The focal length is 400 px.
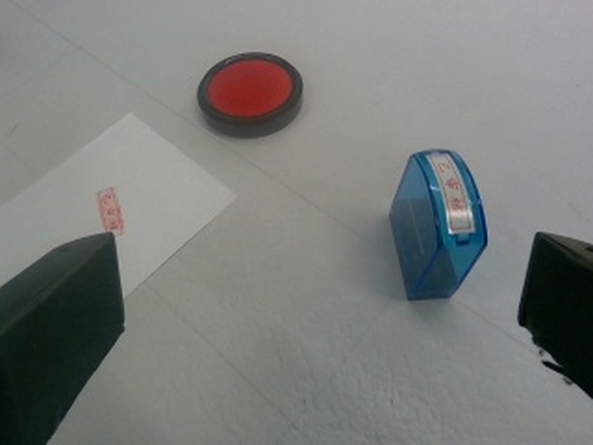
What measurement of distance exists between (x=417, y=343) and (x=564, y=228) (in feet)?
0.33

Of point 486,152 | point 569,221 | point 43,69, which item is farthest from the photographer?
point 43,69

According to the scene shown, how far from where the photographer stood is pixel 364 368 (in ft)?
0.59

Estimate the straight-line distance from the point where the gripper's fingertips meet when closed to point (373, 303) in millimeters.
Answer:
92

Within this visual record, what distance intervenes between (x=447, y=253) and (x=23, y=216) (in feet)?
0.76

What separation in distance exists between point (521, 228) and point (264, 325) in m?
0.14

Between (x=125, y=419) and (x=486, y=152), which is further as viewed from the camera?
(x=486, y=152)

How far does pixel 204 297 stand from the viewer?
199 mm

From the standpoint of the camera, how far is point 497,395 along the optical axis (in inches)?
6.72

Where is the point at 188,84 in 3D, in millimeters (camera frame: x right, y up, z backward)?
(-77, 98, -283)

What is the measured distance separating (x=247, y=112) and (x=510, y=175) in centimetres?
15.7

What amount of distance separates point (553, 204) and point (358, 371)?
0.14 meters

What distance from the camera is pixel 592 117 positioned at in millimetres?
250

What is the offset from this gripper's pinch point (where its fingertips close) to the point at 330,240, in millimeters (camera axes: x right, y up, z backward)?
(13, -1, -100)

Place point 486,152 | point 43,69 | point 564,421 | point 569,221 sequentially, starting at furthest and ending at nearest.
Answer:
1. point 43,69
2. point 486,152
3. point 569,221
4. point 564,421

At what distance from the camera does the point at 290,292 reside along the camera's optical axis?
0.20 meters

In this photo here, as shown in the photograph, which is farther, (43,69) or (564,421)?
(43,69)

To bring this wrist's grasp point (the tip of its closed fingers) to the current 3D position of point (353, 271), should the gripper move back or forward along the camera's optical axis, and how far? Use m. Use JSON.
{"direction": "forward", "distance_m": 0.090}

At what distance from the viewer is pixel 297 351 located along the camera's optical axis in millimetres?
183

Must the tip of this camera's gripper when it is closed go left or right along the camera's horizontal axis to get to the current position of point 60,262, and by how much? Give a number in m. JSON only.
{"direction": "left", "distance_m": 0.051}

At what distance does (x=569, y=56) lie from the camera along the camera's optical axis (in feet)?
0.92

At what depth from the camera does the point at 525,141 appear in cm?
24.2

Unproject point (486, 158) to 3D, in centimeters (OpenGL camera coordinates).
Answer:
(11.0, 3.7, -23.6)

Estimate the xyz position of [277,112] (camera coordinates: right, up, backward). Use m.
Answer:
(-0.012, 0.068, -0.247)

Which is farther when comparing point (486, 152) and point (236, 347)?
point (486, 152)

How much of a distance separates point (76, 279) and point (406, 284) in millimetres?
154

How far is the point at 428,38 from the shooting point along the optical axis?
29.7 centimetres
